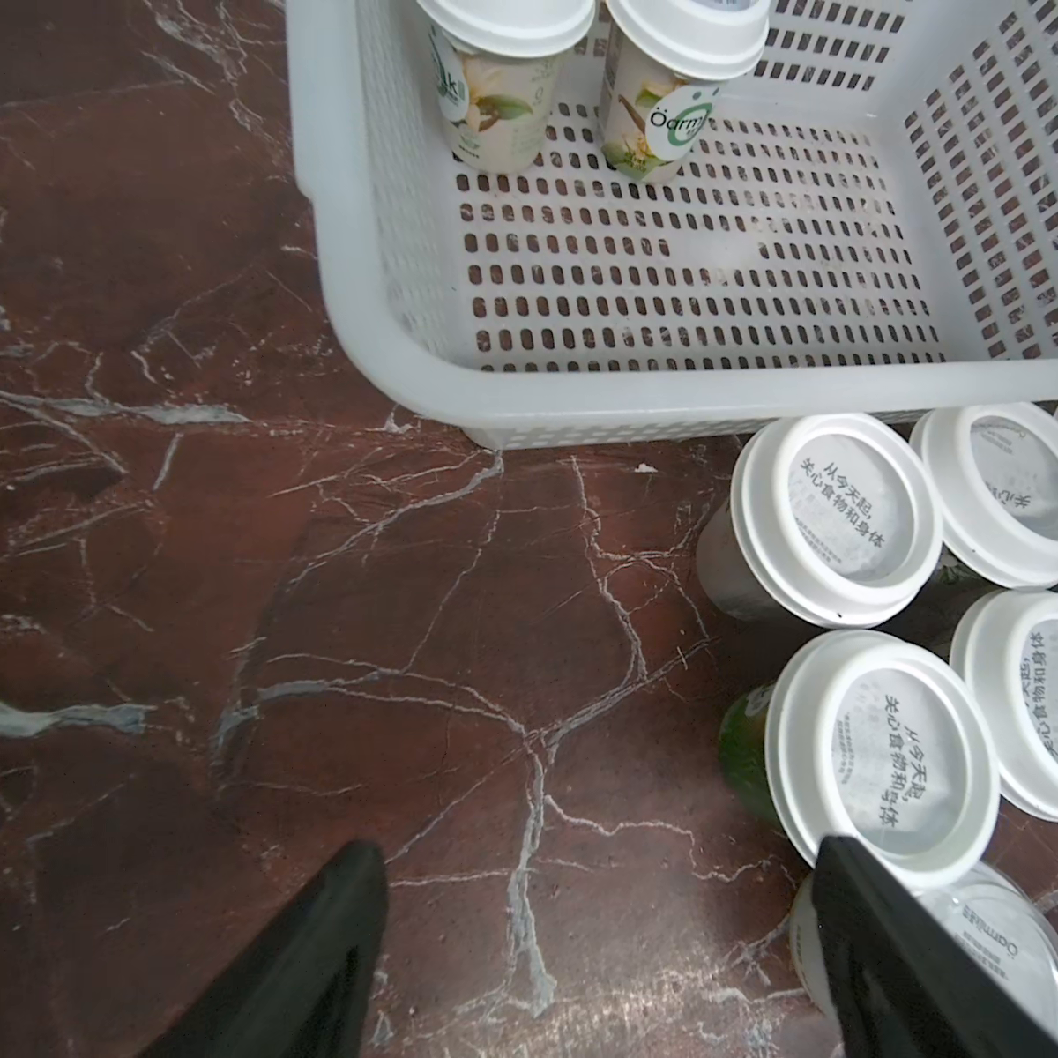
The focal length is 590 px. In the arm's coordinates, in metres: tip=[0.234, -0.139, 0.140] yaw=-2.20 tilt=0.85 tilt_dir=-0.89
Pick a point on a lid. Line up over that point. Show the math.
Lid: at (884, 753)
Going straight down, the gripper lands at: (496, 800)
Offset right in the image ~ 0.108 m
Offset up in the image ~ 0.016 m
Image right, in the arm's axes = (cos(yaw), sin(yaw)) = (cos(-2.20), sin(-2.20)) = (-0.589, -0.808)
Image up, in the arm's axes = (-sin(yaw), cos(yaw)) = (0.808, -0.589)
Move = offset right * image right + offset up * image up = 0.108 * (-0.589, -0.808) + 0.016 * (0.808, -0.589) = (-0.051, -0.097) m
Target = tip + move = (0.234, -0.139) + (-0.051, -0.097) = (0.183, -0.236) m
Distance to move = sqrt((-0.051)**2 + (-0.097)**2) = 0.110 m
Lined up before moving (within 0.02 m)? 0.110 >= 0.02, so no
